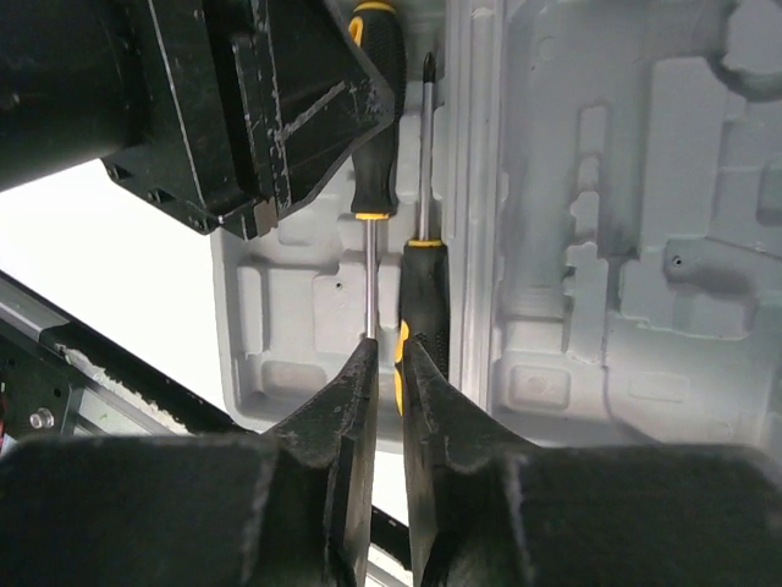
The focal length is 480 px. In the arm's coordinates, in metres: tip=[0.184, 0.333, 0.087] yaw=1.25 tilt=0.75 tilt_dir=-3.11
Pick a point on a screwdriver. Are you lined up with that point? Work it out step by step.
Screwdriver: pixel (424, 308)
Where the gripper would land if lowered straight down: (429, 308)
Offset right in the picture ≈ -0.002 m
Offset up in the picture ≈ 0.000 m
Picture right, in the arm's axes = (cos(yaw), sin(yaw)) = (cos(1.25), sin(1.25)) = (0.315, 0.949)
Picture up, in the arm's axes = (-sin(yaw), cos(yaw)) = (-0.949, 0.315)
Move = offset right × picture right + offset up × picture up = -0.002 × (0.315, 0.949) + 0.000 × (-0.949, 0.315) = (-0.001, -0.002) m
Goal = tip + move = (0.184, 0.333) + (-0.001, -0.002) = (0.183, 0.331) m
Distance to move = √((-0.001)² + (-0.002)²) = 0.002 m
Lined up (within 0.02 m)? 0.002 < 0.02, so yes
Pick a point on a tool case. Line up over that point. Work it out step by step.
Tool case: pixel (609, 129)
Where the gripper would land if lowered straight down: (429, 308)
Offset right in the picture ≈ 0.066 m
Offset up in the picture ≈ 0.072 m
Picture right, in the arm's axes = (cos(yaw), sin(yaw)) = (cos(1.25), sin(1.25)) = (0.315, 0.949)
Picture up, in the arm's axes = (-sin(yaw), cos(yaw)) = (-0.949, 0.315)
Move = offset right × picture right + offset up × picture up = 0.066 × (0.315, 0.949) + 0.072 × (-0.949, 0.315) = (-0.048, 0.085) m
Goal = tip + move = (0.184, 0.333) + (-0.048, 0.085) = (0.136, 0.418) m
Distance to move = √((-0.048)² + 0.085²) = 0.098 m
Already lined up (within 0.02 m)? 0.098 ≥ 0.02, so no
